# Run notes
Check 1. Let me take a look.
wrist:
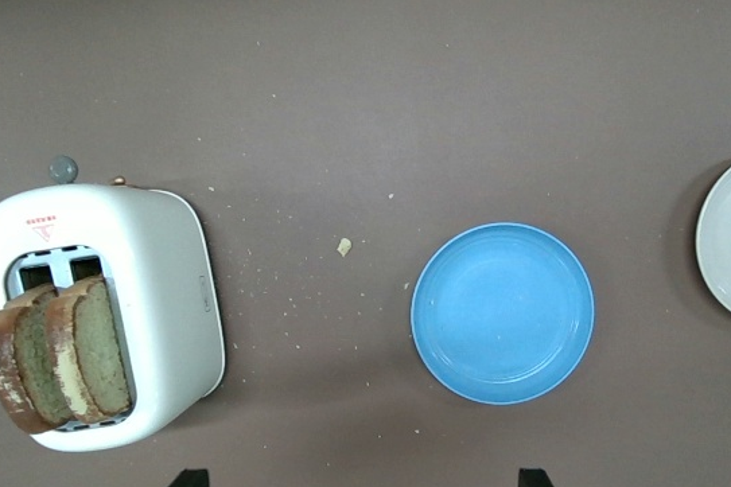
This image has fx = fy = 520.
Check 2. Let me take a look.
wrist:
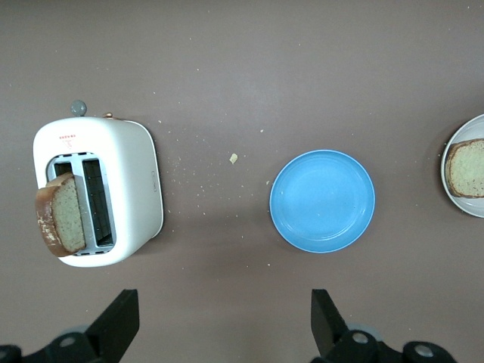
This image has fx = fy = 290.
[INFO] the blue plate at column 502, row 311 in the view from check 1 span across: 199 mm
